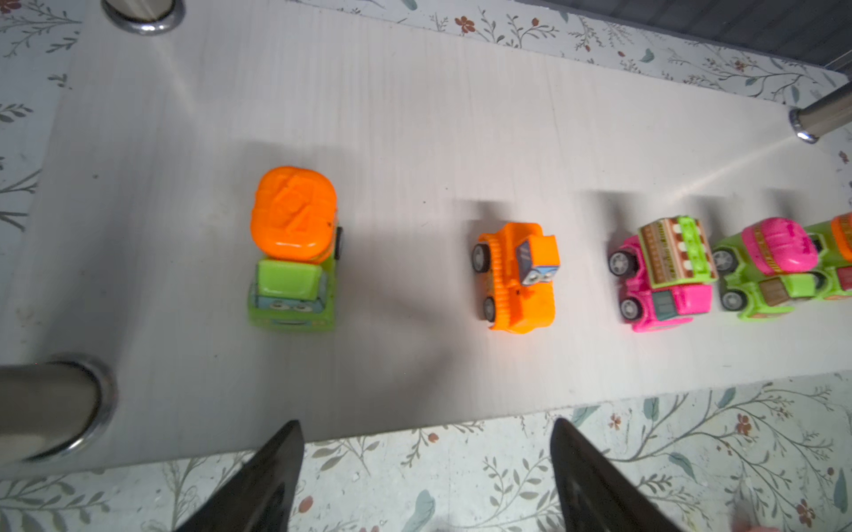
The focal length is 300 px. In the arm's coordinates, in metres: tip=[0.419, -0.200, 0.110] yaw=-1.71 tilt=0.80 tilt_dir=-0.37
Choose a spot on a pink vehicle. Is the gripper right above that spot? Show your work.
Pink vehicle: pixel (661, 261)
Going straight down, the gripper lands at: (406, 424)
Gap right in the image ~ 0.114 m
Gap up in the image ~ 0.064 m
Image right, in the arm's axes = (cos(yaw), sin(yaw)) = (cos(-1.71), sin(-1.71)) = (-0.139, -0.990)
Image up, in the arm's axes = (-sin(yaw), cos(yaw)) = (0.990, -0.139)
Move = gap right * image right + gap up * image up = 0.114 * (-0.139, -0.990) + 0.064 * (0.990, -0.139) = (0.048, -0.122) m
Goal = tip + move = (0.419, -0.200) + (0.048, -0.122) = (0.467, -0.322) m
Distance to move = sqrt(0.048**2 + (-0.122)**2) = 0.131 m
Lined up (within 0.02 m)? 0.131 >= 0.02, so no
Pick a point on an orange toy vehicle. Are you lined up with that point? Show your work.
Orange toy vehicle: pixel (516, 256)
Going straight down, the gripper lands at: (406, 424)
Gap right in the image ~ 0.040 m
Gap up in the image ~ 0.061 m
Image right, in the arm's axes = (cos(yaw), sin(yaw)) = (cos(-1.71), sin(-1.71)) = (-0.139, -0.990)
Image up, in the arm's axes = (-sin(yaw), cos(yaw)) = (0.990, -0.139)
Move = gap right * image right + gap up * image up = 0.040 * (-0.139, -0.990) + 0.061 * (0.990, -0.139) = (0.055, -0.048) m
Goal = tip + move = (0.419, -0.200) + (0.055, -0.048) = (0.474, -0.248) m
Distance to move = sqrt(0.055**2 + (-0.048)**2) = 0.073 m
Lined up (within 0.02 m)? 0.073 >= 0.02, so no
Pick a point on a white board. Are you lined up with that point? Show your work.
White board: pixel (457, 135)
Going straight down, the gripper lands at: (406, 424)
Gap right in the image ~ 0.024 m
Gap up in the image ~ 0.132 m
Image right, in the arm's axes = (cos(yaw), sin(yaw)) = (cos(-1.71), sin(-1.71)) = (-0.139, -0.990)
Image up, in the arm's axes = (-sin(yaw), cos(yaw)) = (0.990, -0.139)
Move = gap right * image right + gap up * image up = 0.024 * (-0.139, -0.990) + 0.132 * (0.990, -0.139) = (0.127, -0.042) m
Goal = tip + move = (0.419, -0.200) + (0.127, -0.042) = (0.546, -0.242) m
Distance to move = sqrt(0.127**2 + (-0.042)**2) = 0.134 m
Lined up (within 0.02 m)? 0.134 >= 0.02, so no
